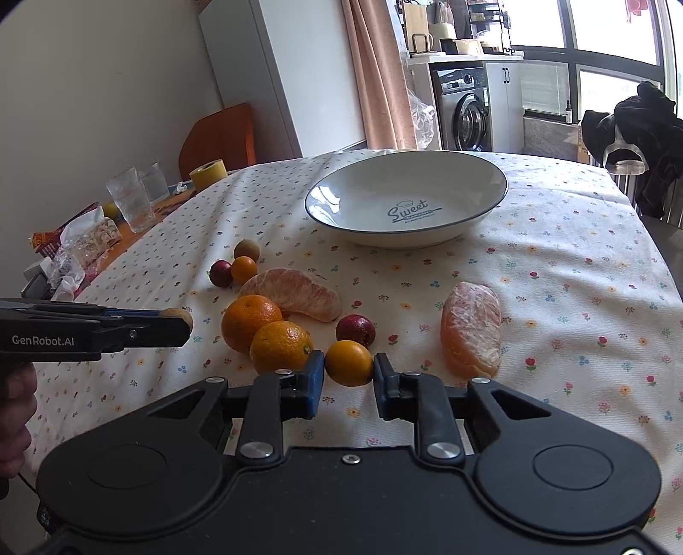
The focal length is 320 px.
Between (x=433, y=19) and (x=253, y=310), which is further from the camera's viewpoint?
(x=433, y=19)

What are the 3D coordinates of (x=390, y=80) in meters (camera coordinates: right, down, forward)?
(0.169, -0.847, 1.139)

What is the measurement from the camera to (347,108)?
114.5cm

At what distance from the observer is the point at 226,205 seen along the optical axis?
45.6 cm

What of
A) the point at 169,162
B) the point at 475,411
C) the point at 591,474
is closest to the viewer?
the point at 591,474

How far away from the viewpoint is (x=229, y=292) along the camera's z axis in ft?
0.947

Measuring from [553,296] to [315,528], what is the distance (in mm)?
223

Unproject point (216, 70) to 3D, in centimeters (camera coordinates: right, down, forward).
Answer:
(-62.3, -98.0, 114.0)

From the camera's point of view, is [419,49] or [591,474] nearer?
[591,474]

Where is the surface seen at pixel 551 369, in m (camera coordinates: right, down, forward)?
(0.118, 0.052, 0.156)

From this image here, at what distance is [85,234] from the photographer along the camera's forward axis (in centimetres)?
48.1

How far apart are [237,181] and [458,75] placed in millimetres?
1580

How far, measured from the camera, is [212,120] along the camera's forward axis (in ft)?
3.889

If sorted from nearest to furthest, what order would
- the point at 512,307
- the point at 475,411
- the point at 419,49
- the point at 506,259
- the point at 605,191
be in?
the point at 475,411 < the point at 512,307 < the point at 506,259 < the point at 605,191 < the point at 419,49

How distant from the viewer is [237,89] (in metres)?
1.112

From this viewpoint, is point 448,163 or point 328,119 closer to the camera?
point 448,163

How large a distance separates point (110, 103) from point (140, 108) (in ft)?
0.493

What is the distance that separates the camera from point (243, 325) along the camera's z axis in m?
0.200

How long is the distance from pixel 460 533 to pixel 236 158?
129.0cm

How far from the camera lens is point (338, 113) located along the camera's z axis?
44.29 inches

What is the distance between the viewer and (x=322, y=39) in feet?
3.089

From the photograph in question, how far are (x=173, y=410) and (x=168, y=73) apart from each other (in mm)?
1574

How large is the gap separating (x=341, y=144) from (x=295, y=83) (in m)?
0.320
